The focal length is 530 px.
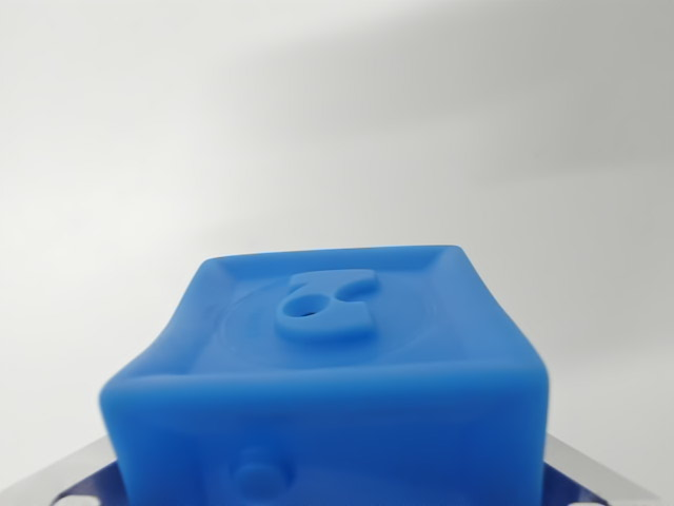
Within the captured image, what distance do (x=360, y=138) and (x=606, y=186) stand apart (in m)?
0.120

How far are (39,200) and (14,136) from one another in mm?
32

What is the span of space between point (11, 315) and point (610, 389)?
12.61 inches

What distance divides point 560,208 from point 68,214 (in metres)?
0.242

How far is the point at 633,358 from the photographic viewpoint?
0.284m

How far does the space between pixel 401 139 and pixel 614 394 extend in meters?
0.180

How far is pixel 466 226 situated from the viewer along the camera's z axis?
264mm

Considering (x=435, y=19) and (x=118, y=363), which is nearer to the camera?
(x=435, y=19)

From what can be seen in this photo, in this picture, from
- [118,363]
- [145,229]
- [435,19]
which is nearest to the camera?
[435,19]

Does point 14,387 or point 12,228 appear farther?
point 14,387

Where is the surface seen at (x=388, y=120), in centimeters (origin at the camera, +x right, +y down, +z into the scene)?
(2.0, -6.3, 25.1)

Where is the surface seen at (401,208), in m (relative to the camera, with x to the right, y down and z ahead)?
(0.028, -0.023, 0.262)

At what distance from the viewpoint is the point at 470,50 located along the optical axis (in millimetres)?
241

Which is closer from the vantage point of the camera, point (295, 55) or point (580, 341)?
point (295, 55)

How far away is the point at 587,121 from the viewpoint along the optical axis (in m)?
0.250

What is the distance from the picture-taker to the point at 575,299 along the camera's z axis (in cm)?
27.5

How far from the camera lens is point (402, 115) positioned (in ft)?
0.820

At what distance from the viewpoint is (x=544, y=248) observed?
0.267m

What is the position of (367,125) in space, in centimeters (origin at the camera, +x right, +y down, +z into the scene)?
(1.0, -6.1, 25.1)

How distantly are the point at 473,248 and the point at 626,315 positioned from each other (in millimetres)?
88

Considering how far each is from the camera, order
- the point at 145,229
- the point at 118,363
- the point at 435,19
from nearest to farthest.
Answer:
the point at 435,19, the point at 145,229, the point at 118,363

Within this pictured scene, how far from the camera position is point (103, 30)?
24.1 centimetres

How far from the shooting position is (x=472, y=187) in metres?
0.259
